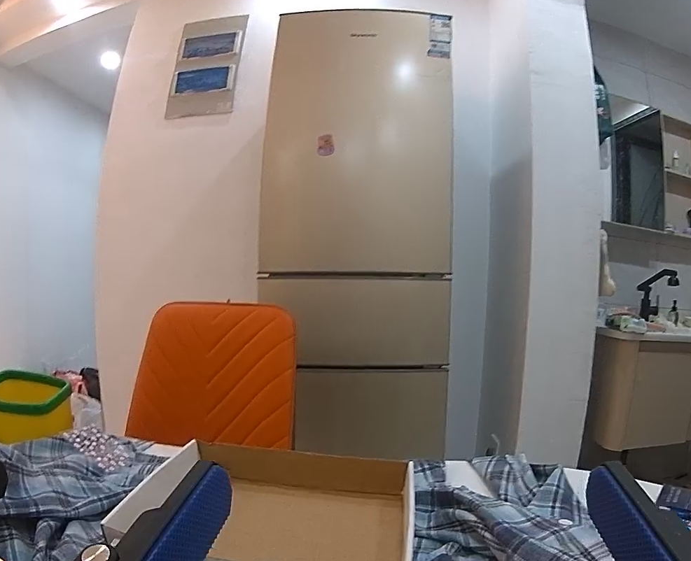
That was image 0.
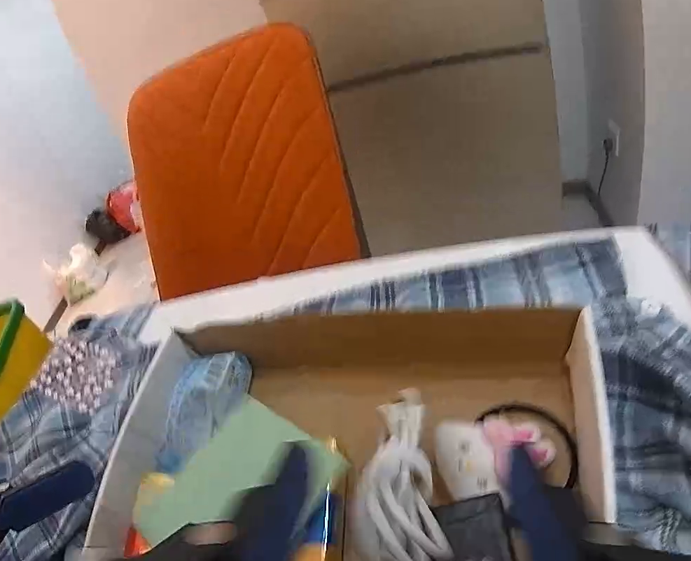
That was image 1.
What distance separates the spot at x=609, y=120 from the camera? approx. 3.4 ft
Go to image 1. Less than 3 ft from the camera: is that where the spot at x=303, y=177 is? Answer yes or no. yes
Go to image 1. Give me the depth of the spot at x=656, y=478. approx. 0.4 ft
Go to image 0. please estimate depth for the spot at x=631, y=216 approx. 4.9 ft
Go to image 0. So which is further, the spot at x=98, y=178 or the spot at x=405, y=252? the spot at x=98, y=178
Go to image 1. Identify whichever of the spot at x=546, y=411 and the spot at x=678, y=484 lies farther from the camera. the spot at x=546, y=411
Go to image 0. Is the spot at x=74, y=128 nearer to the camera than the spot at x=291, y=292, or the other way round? the spot at x=291, y=292
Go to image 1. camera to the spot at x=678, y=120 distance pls approx. 2.5 ft
